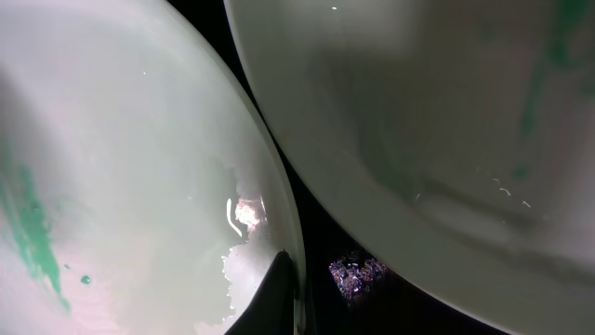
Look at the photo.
Please tell me the depth of the surface at column 350, row 164 as seen from the camera. [millimetres]
81 millimeters

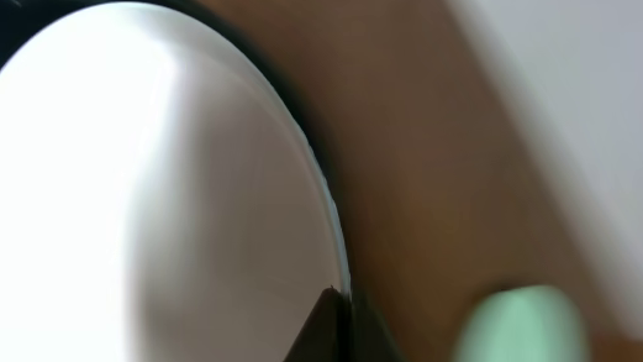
Please tell me the depth of the surface at column 326, row 140 as seen from the camera. [millimetres]
352 millimeters

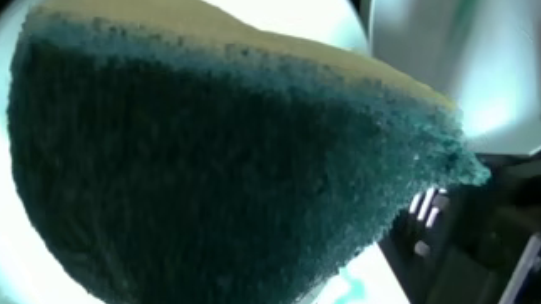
Please tell me the depth of the surface at column 378, row 303 as seen from the camera. [millimetres]
314 millimeters

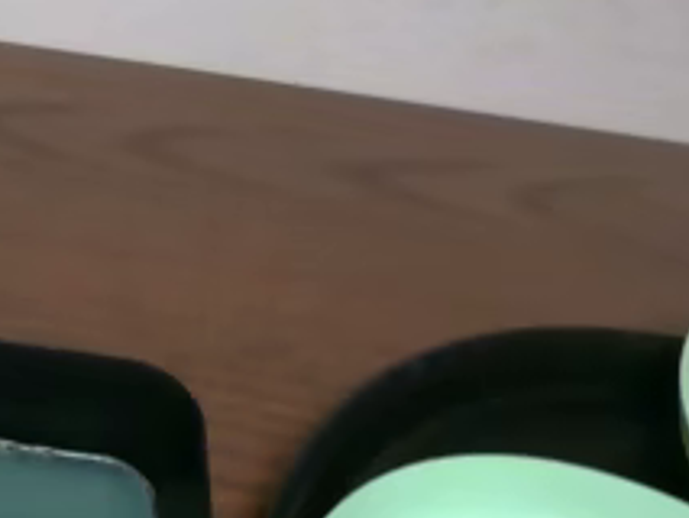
Please tell me the depth of the surface at column 538, row 79 as seen from the camera. [millimetres]
645 millimeters

